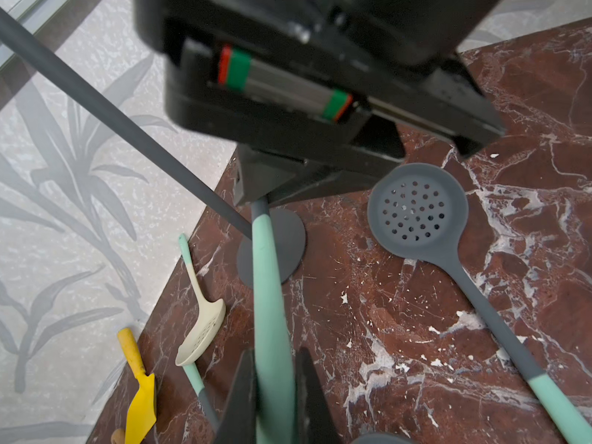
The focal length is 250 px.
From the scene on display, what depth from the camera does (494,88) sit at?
35.2 cm

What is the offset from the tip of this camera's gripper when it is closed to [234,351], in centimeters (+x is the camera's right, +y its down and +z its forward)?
(-8.8, 13.0, 27.1)

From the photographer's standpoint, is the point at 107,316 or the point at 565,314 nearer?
the point at 565,314

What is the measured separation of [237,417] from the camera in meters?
0.063

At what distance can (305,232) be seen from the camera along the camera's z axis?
39.9 cm

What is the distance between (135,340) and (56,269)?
20.0 centimetres

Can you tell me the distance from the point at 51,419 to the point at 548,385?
2.282 feet

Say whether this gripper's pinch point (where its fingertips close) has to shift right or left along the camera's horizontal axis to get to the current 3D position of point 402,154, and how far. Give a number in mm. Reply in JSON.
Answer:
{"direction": "right", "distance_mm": 38}

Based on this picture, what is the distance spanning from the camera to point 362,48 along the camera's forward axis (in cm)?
5.3

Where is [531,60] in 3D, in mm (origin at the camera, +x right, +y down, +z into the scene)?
(311, -200, 343)

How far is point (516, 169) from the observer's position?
0.293 m

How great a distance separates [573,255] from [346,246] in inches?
8.47

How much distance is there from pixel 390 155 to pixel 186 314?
477 mm

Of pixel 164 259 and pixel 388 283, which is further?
pixel 164 259

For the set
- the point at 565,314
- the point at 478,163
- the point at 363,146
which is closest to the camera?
the point at 363,146

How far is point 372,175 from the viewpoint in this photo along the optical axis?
8.5 cm

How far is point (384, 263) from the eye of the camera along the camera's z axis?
319mm

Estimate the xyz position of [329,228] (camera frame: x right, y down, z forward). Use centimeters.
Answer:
(5.1, 1.0, 38.3)

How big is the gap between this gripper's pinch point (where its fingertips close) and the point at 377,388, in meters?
0.219

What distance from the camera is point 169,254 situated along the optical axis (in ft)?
1.849

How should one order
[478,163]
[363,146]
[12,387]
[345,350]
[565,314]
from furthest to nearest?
[12,387] → [478,163] → [345,350] → [565,314] → [363,146]

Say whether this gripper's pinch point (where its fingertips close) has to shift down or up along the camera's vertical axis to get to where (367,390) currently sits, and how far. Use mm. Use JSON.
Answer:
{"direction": "down", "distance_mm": 115}

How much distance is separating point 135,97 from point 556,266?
0.674 m

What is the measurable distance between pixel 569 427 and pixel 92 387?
26.45 inches

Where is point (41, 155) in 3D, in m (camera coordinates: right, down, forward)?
(-0.416, -0.101, 0.388)

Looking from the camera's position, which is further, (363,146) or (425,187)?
(425,187)

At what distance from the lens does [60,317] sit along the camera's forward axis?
0.422 metres
